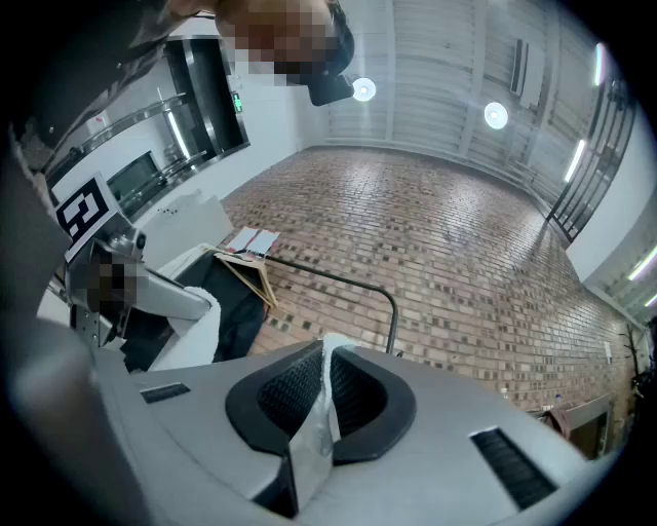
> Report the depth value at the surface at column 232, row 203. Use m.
1.80
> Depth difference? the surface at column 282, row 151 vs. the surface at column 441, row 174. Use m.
0.75
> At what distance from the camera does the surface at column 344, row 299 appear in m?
0.90
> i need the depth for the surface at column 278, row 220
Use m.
1.44
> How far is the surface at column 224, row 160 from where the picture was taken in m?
1.80
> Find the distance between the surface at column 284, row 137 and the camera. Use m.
2.69
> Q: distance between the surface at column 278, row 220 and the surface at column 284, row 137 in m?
2.60
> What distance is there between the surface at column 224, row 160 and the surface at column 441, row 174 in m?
3.46
